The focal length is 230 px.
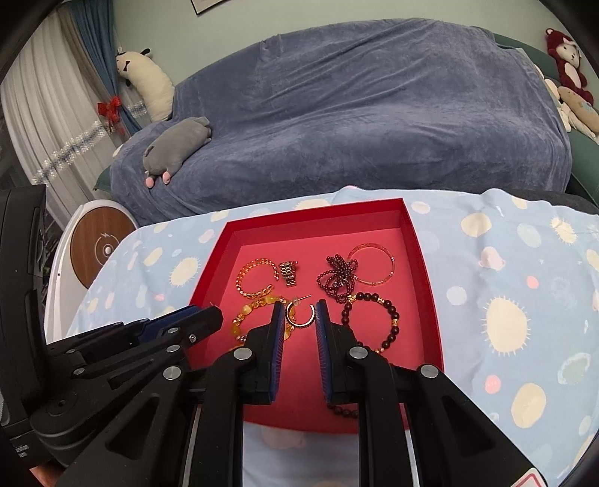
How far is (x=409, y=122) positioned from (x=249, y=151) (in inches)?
23.62

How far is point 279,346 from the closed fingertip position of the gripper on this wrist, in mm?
42

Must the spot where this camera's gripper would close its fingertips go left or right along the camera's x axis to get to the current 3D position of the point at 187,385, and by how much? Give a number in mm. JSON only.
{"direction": "left", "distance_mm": 41}

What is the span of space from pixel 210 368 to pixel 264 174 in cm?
79.4

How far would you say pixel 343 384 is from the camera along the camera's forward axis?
6.7 centimetres

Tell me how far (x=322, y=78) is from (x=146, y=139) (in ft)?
3.35

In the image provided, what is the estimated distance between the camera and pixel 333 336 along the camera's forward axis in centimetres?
8.8

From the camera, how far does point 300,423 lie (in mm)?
162

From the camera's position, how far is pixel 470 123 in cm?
55.7

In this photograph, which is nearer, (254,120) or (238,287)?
(238,287)

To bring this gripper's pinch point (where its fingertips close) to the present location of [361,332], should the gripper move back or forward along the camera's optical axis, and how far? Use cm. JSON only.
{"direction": "forward", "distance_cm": 8.0}

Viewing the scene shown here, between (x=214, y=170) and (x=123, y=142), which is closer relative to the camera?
(x=214, y=170)

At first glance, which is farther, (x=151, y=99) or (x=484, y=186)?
(x=151, y=99)

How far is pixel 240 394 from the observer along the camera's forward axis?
64 millimetres

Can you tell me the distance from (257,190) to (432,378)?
844 mm

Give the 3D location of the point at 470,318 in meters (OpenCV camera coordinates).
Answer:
(0.167, 0.066, 0.178)

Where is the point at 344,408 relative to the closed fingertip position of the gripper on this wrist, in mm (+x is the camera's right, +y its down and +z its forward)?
(36, 95, 32)

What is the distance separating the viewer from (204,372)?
7.0 cm

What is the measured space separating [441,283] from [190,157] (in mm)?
1169

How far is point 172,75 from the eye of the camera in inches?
45.09

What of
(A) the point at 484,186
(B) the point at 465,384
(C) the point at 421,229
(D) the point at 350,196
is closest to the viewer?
(B) the point at 465,384

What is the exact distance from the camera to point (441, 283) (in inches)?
8.54

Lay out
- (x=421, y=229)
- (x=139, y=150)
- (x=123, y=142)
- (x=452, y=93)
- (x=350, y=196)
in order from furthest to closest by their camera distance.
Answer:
(x=123, y=142)
(x=139, y=150)
(x=452, y=93)
(x=350, y=196)
(x=421, y=229)

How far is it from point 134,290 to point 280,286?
31.2cm

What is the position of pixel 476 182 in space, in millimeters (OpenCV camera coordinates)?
(615, -244, 616)

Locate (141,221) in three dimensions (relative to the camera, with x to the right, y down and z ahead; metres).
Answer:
(-0.868, -0.166, 1.046)

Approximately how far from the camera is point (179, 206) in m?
0.94
